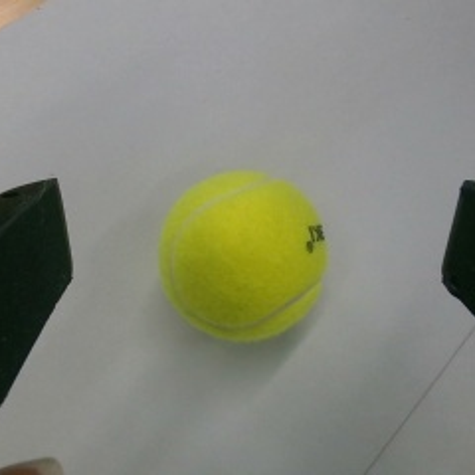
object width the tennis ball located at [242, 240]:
6 cm.
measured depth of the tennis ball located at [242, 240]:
14 cm.
